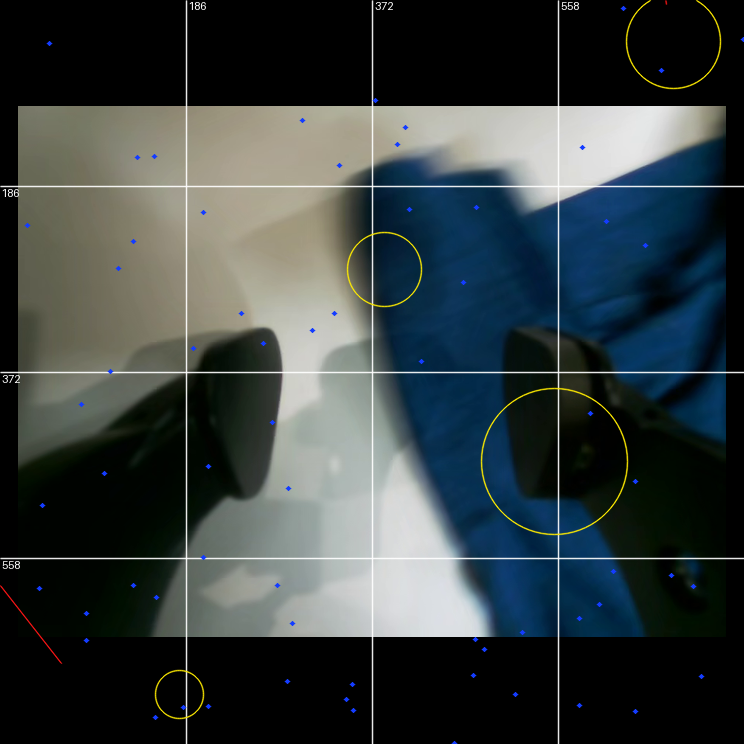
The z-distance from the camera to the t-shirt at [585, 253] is 7 in.
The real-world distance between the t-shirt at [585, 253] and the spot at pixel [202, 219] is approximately 6 in.
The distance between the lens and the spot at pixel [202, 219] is 5 in.
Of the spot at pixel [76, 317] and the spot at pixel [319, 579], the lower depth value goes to the spot at pixel [76, 317].
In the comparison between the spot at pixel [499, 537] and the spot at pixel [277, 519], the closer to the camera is the spot at pixel [277, 519].
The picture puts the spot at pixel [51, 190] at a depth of 5 in.
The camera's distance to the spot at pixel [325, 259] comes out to 6 in.
